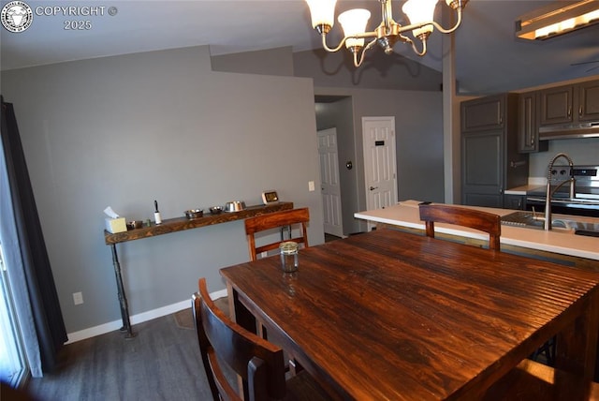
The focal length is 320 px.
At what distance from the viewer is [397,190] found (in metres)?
5.64

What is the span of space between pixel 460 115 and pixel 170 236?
371 cm

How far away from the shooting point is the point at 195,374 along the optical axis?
2.27m

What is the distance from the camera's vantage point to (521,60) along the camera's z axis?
4.62 metres

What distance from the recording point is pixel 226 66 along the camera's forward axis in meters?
3.66

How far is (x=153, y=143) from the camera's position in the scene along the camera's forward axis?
308 centimetres

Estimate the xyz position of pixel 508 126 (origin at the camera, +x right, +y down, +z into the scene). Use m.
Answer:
(2.48, -0.88, 3.77)

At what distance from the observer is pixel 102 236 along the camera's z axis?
2.89 m

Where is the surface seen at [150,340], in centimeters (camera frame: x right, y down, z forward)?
(-130, 122, 277)

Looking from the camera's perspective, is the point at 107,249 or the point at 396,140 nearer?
the point at 107,249

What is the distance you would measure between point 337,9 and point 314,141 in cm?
150

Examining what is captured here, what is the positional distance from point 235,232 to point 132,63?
1940mm

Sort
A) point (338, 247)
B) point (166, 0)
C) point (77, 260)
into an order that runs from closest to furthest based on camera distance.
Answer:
point (338, 247)
point (166, 0)
point (77, 260)

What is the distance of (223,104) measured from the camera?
341 centimetres

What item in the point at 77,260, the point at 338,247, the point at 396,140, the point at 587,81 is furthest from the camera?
the point at 396,140

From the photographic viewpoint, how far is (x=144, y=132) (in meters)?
3.04

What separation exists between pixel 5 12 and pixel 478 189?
4612 millimetres

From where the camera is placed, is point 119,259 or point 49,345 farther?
point 119,259

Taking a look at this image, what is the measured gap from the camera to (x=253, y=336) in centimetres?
77

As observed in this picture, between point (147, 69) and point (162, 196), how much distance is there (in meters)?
1.21

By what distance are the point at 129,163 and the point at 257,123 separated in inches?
55.0

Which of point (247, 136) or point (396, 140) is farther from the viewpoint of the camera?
point (396, 140)

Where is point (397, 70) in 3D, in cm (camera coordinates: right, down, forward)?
(168, -223, 546)
